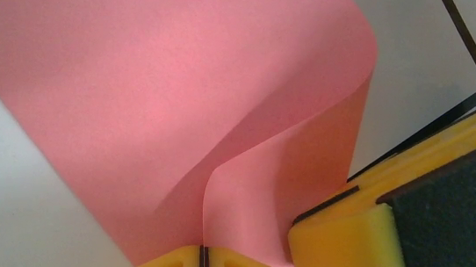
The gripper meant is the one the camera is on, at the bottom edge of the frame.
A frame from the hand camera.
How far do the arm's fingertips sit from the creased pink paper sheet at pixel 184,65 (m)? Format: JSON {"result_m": 0.055}
